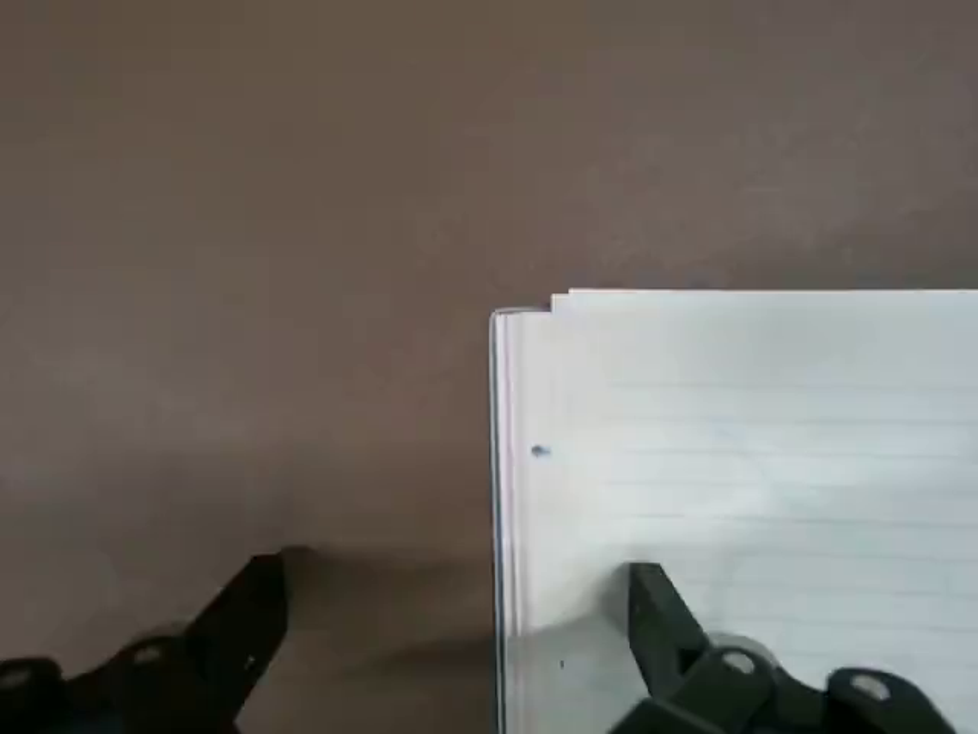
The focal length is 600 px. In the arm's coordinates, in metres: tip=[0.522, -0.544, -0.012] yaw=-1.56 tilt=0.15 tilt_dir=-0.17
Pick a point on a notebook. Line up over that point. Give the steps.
Notebook: at (772, 447)
Spot straight below the gripper: (460, 567)
Offset right in the image ≈ 0.075 m
Offset up in the image ≈ 0.033 m
Image right, in the arm's axes = (cos(yaw), sin(yaw)) = (cos(-1.56), sin(-1.56)) = (0.011, -1.000)
Image up, in the arm's axes = (-sin(yaw), cos(yaw)) = (1.000, 0.011)
Move = offset right × image right + offset up × image up = 0.075 × (0.011, -1.000) + 0.033 × (1.000, 0.011) = (0.034, -0.075) m
Goal = tip + move = (0.522, -0.544) + (0.034, -0.075) = (0.556, -0.619) m
Length of the move = √(0.034² + (-0.075)²) = 0.082 m
Lined up before the move (within 0.02 m)? 0.082 ≥ 0.02, so no
